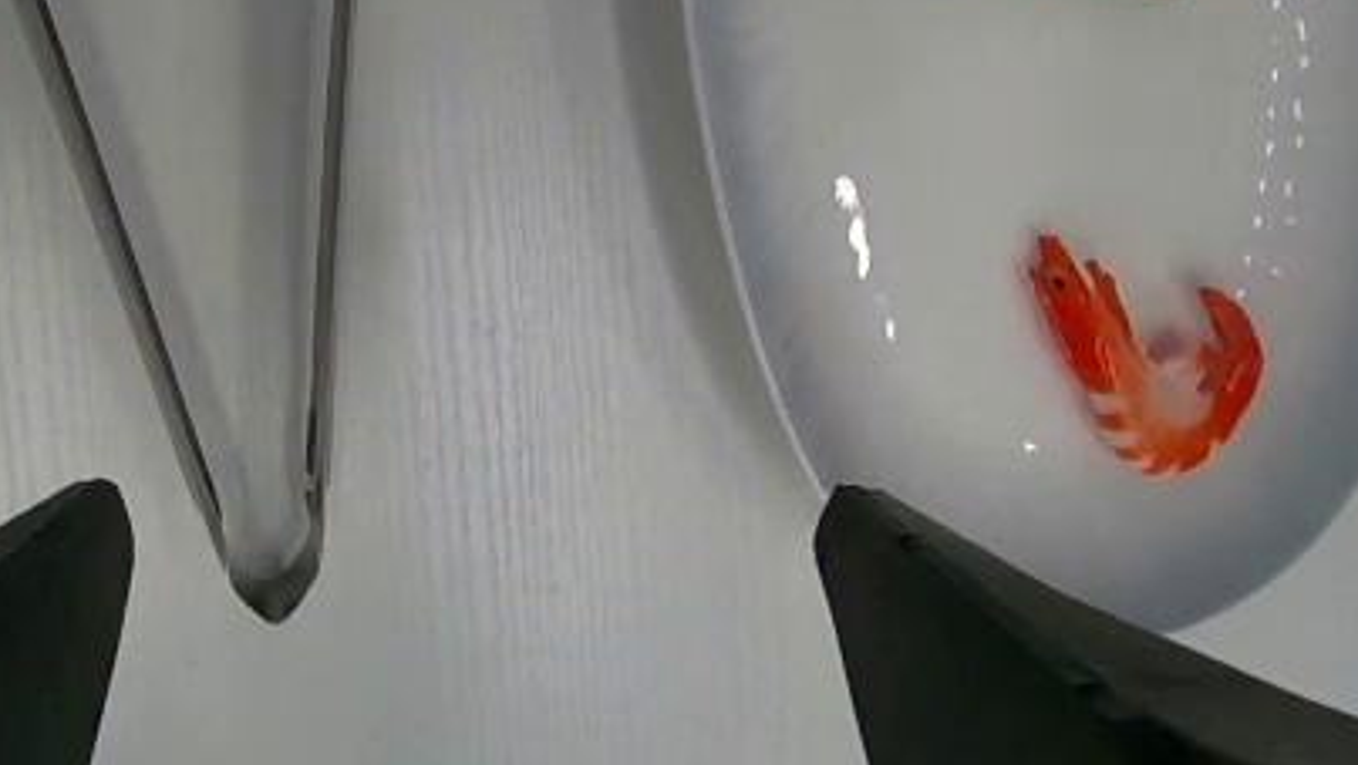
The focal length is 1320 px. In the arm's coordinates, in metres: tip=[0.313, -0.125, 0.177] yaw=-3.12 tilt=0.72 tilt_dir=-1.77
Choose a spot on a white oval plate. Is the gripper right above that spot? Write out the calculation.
White oval plate: at (1248, 133)
Spot straight below the gripper: (355, 311)
Offset right in the picture ≈ 0.227 m
Offset up in the picture ≈ 0.045 m
Picture right, in the arm's axes = (cos(yaw), sin(yaw)) = (cos(-3.12), sin(-3.12)) = (-1.000, -0.022)
Picture up, in the arm's axes = (-sin(yaw), cos(yaw)) = (0.022, -1.000)
Move = offset right · picture right + offset up · picture up = 0.227 · (-1.000, -0.022) + 0.045 · (0.022, -1.000) = (-0.226, -0.050) m
Target = tip + move = (0.313, -0.125) + (-0.226, -0.050) = (0.087, -0.175) m
Distance to move = √((-0.226)² + (-0.050)²) = 0.231 m
Lined up (within 0.02 m)? 0.231 ≥ 0.02, so no
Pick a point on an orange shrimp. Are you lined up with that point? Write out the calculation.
Orange shrimp: at (1164, 402)
Spot straight below the gripper: (355, 311)
Offset right in the picture ≈ 0.205 m
Offset up in the picture ≈ -0.023 m
Picture right, in the arm's axes = (cos(yaw), sin(yaw)) = (cos(-3.12), sin(-3.12)) = (-1.000, -0.022)
Picture up, in the arm's axes = (-sin(yaw), cos(yaw)) = (0.022, -1.000)
Move = offset right · picture right + offset up · picture up = 0.205 · (-1.000, -0.022) + (-0.023) · (0.022, -1.000) = (-0.206, 0.018) m
Target = tip + move = (0.313, -0.125) + (-0.206, 0.018) = (0.107, -0.107) m
Distance to move = √((-0.206)² + 0.018²) = 0.207 m
Lined up (within 0.02 m)? 0.207 ≥ 0.02, so no
